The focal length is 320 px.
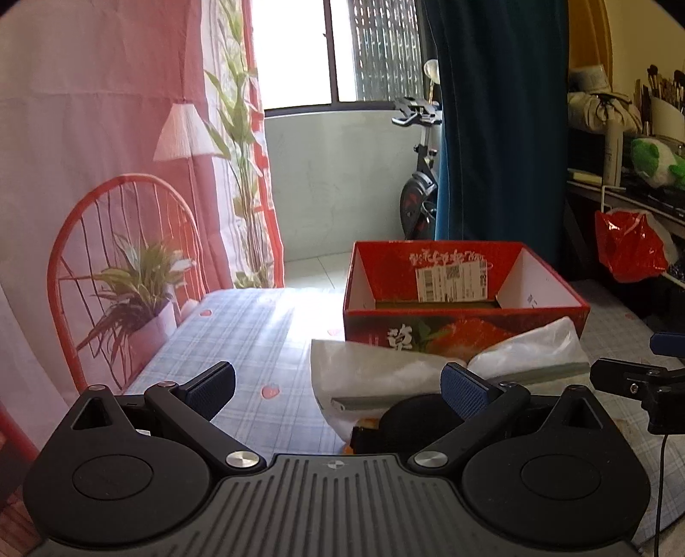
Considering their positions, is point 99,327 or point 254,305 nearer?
point 99,327

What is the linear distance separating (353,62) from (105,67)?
2.04 m

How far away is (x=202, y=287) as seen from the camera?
2.284 feet

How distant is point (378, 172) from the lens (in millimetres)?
2097

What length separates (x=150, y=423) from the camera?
8.2 centimetres

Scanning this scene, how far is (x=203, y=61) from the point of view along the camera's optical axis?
1.892 feet

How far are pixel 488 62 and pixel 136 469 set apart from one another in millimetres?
706

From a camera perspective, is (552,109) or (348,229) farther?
(348,229)

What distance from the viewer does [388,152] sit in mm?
2049

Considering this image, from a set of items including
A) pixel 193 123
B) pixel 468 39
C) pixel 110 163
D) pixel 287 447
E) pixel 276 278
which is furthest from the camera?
pixel 276 278

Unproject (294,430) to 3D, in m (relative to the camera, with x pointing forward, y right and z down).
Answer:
(0.354, -0.050, 0.167)

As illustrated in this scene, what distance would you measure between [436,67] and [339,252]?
153.7 cm

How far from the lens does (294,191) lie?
203.4 cm

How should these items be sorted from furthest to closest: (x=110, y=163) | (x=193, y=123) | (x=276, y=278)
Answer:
(x=276, y=278), (x=193, y=123), (x=110, y=163)

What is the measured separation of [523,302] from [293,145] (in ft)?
5.99

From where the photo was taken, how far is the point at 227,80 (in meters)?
0.71

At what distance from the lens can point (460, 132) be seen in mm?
536

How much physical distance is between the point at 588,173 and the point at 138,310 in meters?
0.95

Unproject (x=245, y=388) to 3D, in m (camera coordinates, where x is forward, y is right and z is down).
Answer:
(0.420, -0.128, 0.137)

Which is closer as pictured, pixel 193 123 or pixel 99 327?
pixel 99 327

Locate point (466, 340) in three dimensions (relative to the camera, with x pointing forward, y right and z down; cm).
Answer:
(33.8, 14.5, 5.7)

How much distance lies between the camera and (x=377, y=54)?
6.071ft

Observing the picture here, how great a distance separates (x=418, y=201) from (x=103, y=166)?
1.70 metres
